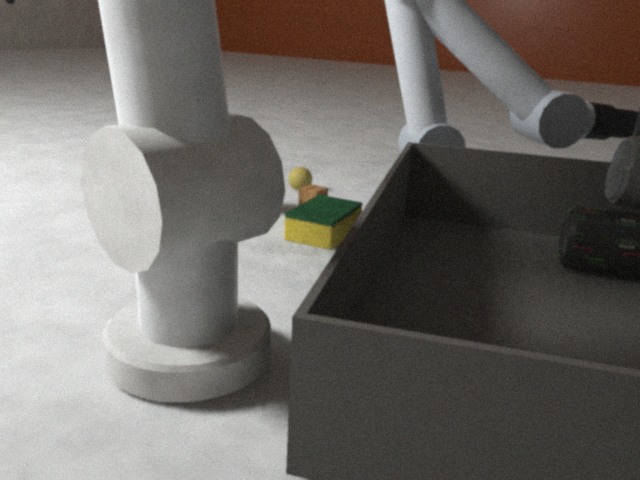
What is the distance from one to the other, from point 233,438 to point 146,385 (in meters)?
0.083

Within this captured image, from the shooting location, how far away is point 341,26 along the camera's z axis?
4.240m

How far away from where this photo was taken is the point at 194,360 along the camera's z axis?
0.464 m

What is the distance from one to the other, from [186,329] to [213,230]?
3.52 inches

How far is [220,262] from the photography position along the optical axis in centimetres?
47.0

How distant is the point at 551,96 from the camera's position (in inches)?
35.74

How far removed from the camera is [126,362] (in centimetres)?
46.3

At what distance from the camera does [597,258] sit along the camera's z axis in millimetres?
725

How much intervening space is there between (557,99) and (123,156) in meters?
0.711

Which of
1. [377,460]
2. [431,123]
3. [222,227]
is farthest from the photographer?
[431,123]

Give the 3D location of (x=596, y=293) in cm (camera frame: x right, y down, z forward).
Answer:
(32.6, 6.3, 70.0)

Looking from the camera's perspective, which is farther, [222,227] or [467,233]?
[467,233]

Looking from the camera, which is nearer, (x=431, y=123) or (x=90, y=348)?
(x=90, y=348)

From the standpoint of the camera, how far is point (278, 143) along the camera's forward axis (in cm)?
143.8

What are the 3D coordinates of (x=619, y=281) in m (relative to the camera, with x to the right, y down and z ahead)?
(0.373, 0.052, 0.738)

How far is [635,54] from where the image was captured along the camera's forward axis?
3.528 meters

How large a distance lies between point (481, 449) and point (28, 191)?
2.836ft
